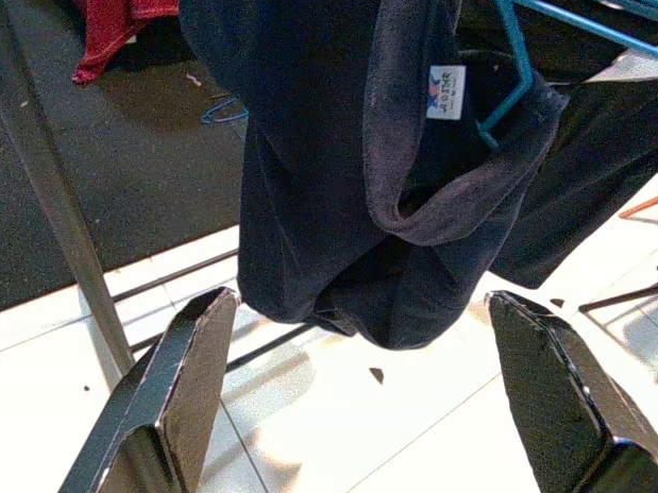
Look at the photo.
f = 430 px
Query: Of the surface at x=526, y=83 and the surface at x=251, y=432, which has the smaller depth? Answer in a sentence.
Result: Between the surface at x=526, y=83 and the surface at x=251, y=432, the one more in the foreground is the surface at x=526, y=83.
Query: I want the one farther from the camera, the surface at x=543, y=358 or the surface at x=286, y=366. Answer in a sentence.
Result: In this photo, of the surface at x=543, y=358 and the surface at x=286, y=366, the more distant one is the surface at x=286, y=366.
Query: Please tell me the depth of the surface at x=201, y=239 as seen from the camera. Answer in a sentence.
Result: As far as I can tell, the surface at x=201, y=239 is 105.7 centimeters from the camera.
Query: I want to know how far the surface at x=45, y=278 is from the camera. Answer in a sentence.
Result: The surface at x=45, y=278 sits 91.4 centimeters from the camera.
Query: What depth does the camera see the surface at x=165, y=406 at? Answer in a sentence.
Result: From the viewpoint of this photo, the surface at x=165, y=406 is 6.8 centimeters away.
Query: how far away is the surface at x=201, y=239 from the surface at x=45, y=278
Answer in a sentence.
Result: Going straight from the surface at x=45, y=278 to the surface at x=201, y=239 covers 33.1 centimeters.
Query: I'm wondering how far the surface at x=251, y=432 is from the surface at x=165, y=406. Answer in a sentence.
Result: In the real scene, the surface at x=165, y=406 and the surface at x=251, y=432 are separated by 84.3 centimeters, point to point.
